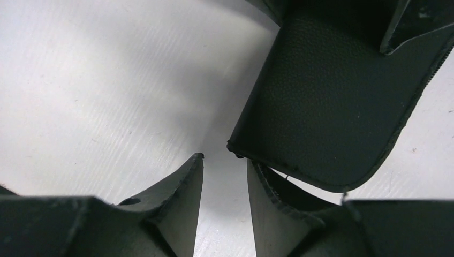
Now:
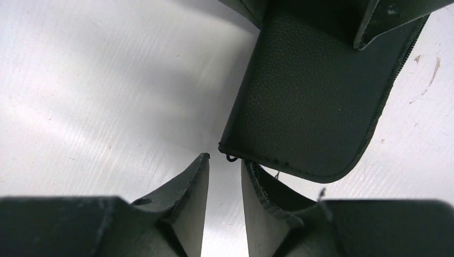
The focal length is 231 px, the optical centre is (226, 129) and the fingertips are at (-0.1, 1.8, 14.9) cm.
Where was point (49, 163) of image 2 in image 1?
[72, 143]
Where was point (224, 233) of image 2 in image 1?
[236, 230]
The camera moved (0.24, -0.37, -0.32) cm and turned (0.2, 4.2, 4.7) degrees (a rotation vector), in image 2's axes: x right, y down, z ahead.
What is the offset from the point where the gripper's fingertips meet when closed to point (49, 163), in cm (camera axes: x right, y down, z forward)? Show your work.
Same point in image 1: (72, 143)
Lens distortion: small
With the camera's turn undone = (72, 143) rotated by (-0.2, -4.2, -4.7) degrees = (48, 159)
Parallax in y = 159 - 163 = -4 px, too small to triangulate
Depth by eye ~ 15.2 cm
Right of the camera = (x - centre x) * depth / focal length = (49 - 226) * 15.2 / 231 = -11.6 cm
Down from the camera = (y - centre y) * depth / focal length = (163 - 129) * 15.2 / 231 = 2.2 cm
Offset = (right, down, depth) - fingertips = (-11.6, 2.2, 15.2) - (-0.1, 1.8, 14.9) = (-11.5, 0.4, 0.3) cm
Between the fingers? no
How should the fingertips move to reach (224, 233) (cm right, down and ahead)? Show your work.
Same point in image 1: (236, 230)
Lens distortion: small
With the camera's turn undone = (236, 230) rotated by (-0.2, -4.2, -4.7) degrees = (227, 230)
Parallax in x = 227 - 224 = 3 px, too small to triangulate
Depth by eye ~ 16.9 cm
Right of the camera = (x - centre x) * depth / focal length = (224 - 226) * 16.9 / 231 = -0.1 cm
Down from the camera = (y - centre y) * depth / focal length = (233 - 129) * 16.9 / 231 = 7.6 cm
Offset = (right, down, depth) - fingertips = (-0.1, 7.6, 16.9) - (-0.1, 1.8, 14.9) = (0.0, 5.8, 2.0) cm
Between the fingers? no
